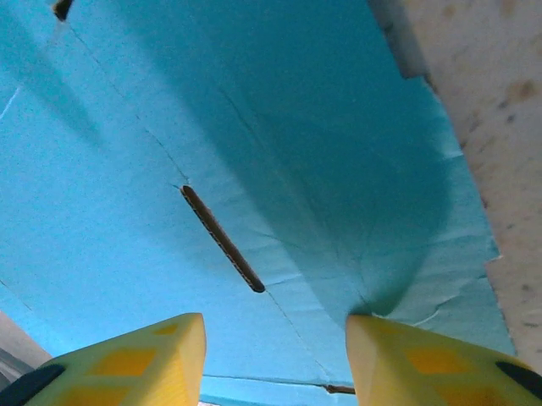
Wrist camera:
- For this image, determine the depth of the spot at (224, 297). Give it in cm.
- 11.3 cm
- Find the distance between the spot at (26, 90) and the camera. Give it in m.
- 0.097 m
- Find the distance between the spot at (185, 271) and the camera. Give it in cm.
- 11.4 cm
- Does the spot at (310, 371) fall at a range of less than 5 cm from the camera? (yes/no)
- no
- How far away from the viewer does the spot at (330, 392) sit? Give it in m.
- 0.118 m
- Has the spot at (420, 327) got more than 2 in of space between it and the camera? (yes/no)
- yes
